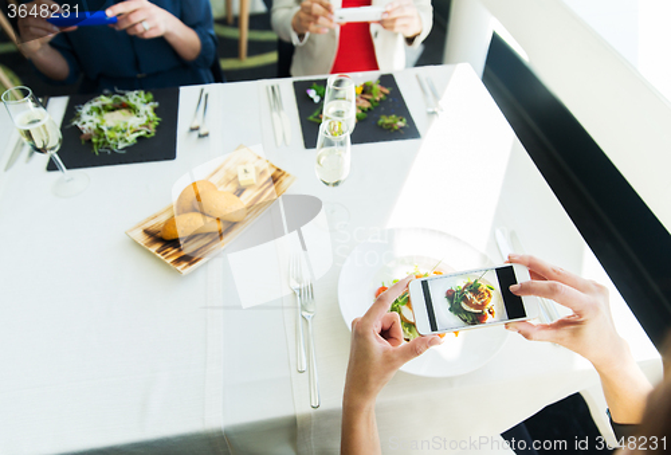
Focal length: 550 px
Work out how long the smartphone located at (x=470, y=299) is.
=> 14.3 centimeters
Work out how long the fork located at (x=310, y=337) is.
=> 17.7 centimeters
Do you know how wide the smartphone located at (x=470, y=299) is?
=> 6.8 centimeters
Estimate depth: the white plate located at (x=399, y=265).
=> 75.7 centimeters
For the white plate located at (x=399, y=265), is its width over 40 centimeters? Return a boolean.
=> false
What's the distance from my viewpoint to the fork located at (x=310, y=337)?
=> 70.3 centimeters
